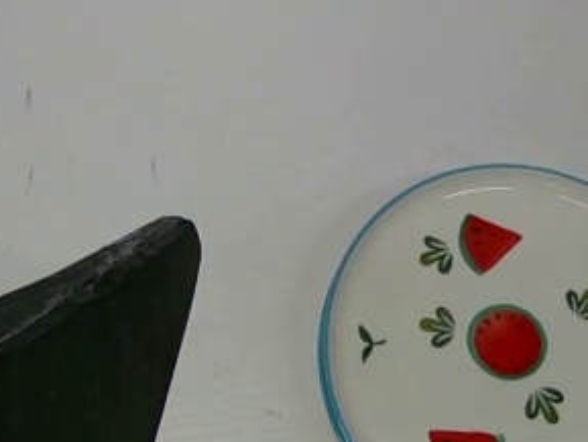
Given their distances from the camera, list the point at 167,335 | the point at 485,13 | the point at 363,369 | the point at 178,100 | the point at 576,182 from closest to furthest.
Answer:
the point at 167,335 → the point at 363,369 → the point at 576,182 → the point at 178,100 → the point at 485,13

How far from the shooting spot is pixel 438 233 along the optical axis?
43.5 centimetres

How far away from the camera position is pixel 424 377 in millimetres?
394

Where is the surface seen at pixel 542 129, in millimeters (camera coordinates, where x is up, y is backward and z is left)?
(57, -481, -154)

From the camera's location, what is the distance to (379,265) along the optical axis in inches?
16.73

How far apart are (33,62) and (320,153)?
0.177 m

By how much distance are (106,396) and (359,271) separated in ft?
1.006

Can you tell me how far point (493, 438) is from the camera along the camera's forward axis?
1.249 ft

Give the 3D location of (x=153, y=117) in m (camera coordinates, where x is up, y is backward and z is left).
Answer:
(0.060, -0.475, 0.079)

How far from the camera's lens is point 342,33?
513 mm

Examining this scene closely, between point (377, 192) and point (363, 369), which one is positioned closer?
point (363, 369)

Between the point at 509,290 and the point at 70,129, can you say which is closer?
the point at 509,290

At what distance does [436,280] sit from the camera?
0.421 meters

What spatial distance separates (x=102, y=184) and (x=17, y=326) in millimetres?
361

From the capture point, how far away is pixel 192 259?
15.9cm

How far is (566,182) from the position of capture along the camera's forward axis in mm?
448

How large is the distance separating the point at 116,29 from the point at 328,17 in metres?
0.132

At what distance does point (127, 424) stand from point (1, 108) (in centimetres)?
38.6

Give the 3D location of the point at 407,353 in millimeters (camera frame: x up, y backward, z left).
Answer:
(-65, -400, -57)

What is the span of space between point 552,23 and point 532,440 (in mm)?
290

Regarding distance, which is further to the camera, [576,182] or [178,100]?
[178,100]

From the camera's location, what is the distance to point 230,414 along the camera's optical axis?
1.291 feet

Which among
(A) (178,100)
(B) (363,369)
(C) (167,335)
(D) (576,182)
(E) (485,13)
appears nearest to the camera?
(C) (167,335)
